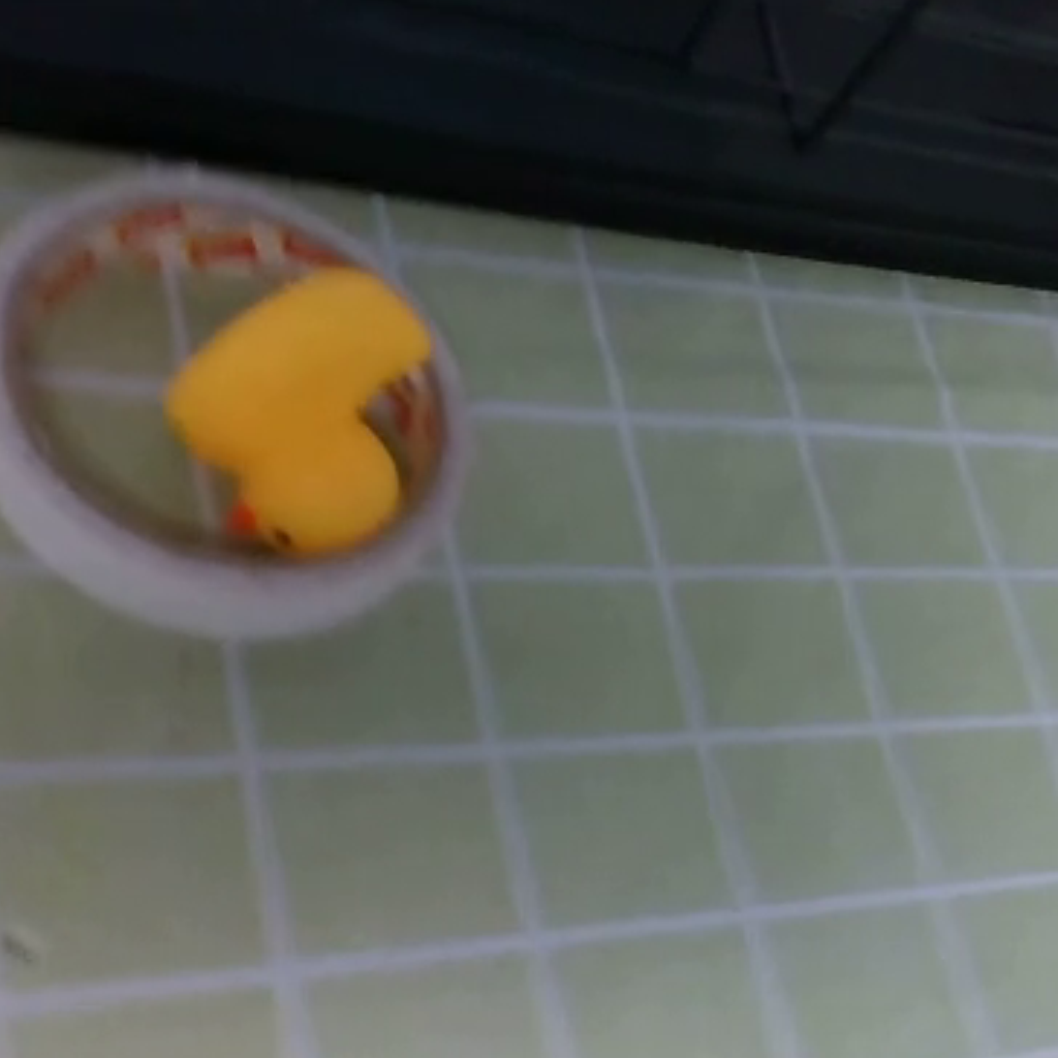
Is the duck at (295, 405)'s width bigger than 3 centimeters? Yes
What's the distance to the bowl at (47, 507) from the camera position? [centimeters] The depth is 31.6 centimeters.
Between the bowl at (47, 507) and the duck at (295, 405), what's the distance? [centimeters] approx 4.7 centimeters
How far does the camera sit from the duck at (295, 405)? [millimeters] Somewhere near 329 millimeters.
